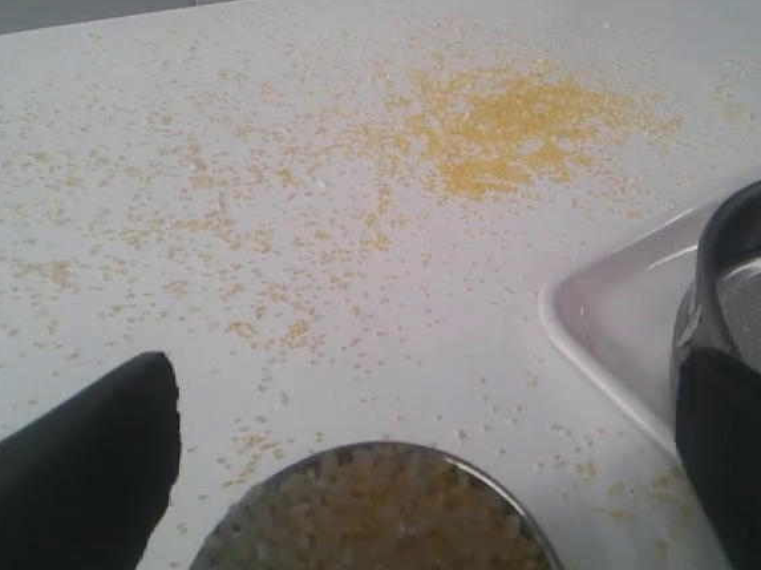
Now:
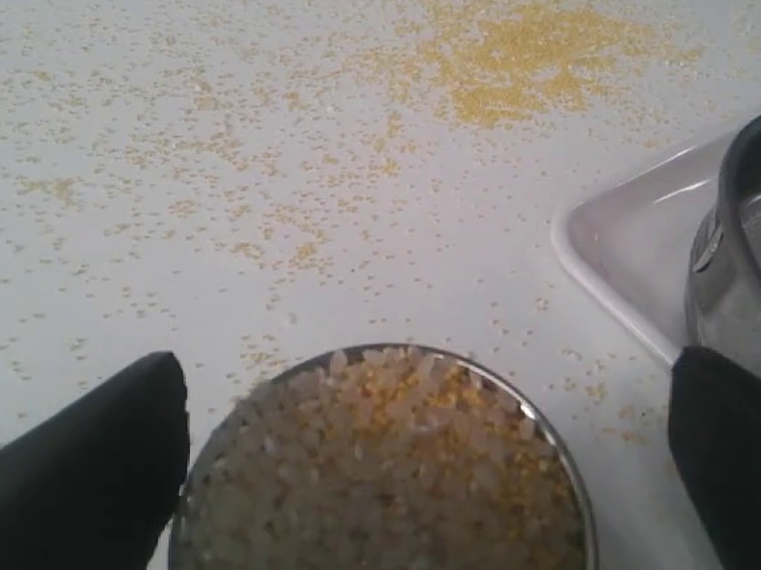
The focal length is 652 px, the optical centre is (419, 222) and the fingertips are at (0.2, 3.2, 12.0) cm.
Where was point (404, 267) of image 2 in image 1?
[394, 344]
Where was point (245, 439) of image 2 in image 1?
[237, 545]
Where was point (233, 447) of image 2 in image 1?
[226, 553]
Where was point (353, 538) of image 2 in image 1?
out of view
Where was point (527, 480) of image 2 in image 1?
out of view
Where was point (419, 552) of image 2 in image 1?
out of view
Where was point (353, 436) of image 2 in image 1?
[343, 540]
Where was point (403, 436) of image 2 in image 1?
[391, 539]
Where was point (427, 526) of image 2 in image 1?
out of view
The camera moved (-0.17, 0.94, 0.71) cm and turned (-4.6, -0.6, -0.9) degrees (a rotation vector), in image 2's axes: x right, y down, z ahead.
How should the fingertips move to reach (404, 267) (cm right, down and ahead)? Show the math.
Match in image 1: (394, 344)
Lens distortion: small
Corrected for the turn = (394, 344) rotated by (4.6, 0.6, 0.9) degrees = (400, 290)
Shift in y = 290 - 267 = 23 px
Pixels from centre = 290 - 222 = 68 px
Depth = (focal length * move down - pixels from centre * move ahead) / shift = (652 * 0.94 - 68 * 0.71) / 23 = (612.88 - 48.28) / 23 = 564.6 / 23 = 24.5 cm
Right of the camera = (x - centre x) * depth / focal length = (404 - 419) * 24.5 / 652 = -0.6 cm
Down from the camera = (y - centre y) * depth / focal length = (267 - 222) * 24.5 / 652 = 1.7 cm
From the fingertips = (right, down, depth) - fingertips = (-0.6, 1.7, 24.5) - (0.2, 3.2, 12.0) = (-0.8, -1.5, 12.5) cm
Between the fingers? no
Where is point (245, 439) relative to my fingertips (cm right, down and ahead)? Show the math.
Match in image 1: (237, 545)
Lens distortion: small
Corrected for the turn = (237, 545) rotated by (4.6, 0.6, 0.9) degrees = (246, 479)
Shift in y = 479 - 439 = 40 px
Pixels from centre = 479 - 222 = 257 px
Depth = (focal length * move down - pixels from centre * move ahead) / shift = (652 * 0.94 - 257 * 0.71) / 40 = (612.88 - 182.47) / 40 = 430.41 / 40 = 10.8 cm
Right of the camera = (x - centre x) * depth / focal length = (245 - 419) * 10.8 / 652 = -2.9 cm
Down from the camera = (y - centre y) * depth / focal length = (439 - 222) * 10.8 / 652 = 3.6 cm
From the fingertips = (right, down, depth) - fingertips = (-2.9, 3.6, 10.8) - (0.2, 3.2, 12.0) = (-3.1, 0.4, -1.2) cm
Between the fingers? maybe
